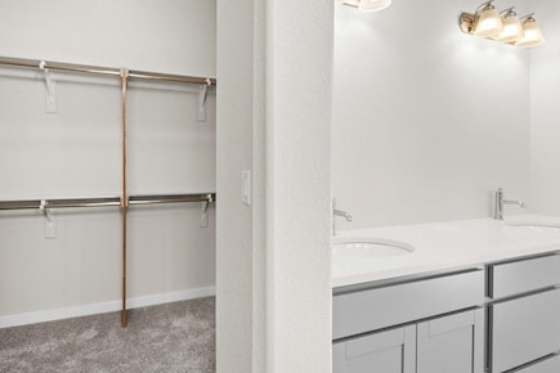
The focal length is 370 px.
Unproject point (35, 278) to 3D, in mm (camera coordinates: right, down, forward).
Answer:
(-1723, 644, 2542)

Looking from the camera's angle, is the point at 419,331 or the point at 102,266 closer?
the point at 419,331

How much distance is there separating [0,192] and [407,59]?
8.85 feet

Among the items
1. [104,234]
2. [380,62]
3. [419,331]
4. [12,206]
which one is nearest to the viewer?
[419,331]

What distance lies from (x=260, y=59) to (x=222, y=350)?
1.11 metres

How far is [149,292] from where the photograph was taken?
9.64 ft

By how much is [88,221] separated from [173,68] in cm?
137

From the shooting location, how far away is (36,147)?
2.47 meters

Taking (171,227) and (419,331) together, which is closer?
(419,331)

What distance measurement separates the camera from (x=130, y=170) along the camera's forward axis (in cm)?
280

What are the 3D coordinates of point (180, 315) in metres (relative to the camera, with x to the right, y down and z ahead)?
(-0.74, 0.95, 2.75)

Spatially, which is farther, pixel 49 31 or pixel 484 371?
pixel 49 31

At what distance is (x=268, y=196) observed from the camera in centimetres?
97

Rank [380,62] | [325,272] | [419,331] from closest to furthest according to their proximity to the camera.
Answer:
1. [325,272]
2. [419,331]
3. [380,62]

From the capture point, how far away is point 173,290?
119 inches

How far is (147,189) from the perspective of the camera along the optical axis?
287 centimetres

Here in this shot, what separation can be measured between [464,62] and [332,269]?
1.67m

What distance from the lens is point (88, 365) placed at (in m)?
2.06

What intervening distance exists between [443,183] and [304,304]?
4.70ft

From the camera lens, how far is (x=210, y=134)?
306 centimetres

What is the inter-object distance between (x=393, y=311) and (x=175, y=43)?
261cm

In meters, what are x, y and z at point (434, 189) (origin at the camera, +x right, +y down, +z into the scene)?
(0.85, 0.01, 2.10)

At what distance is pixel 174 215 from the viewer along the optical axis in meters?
2.99
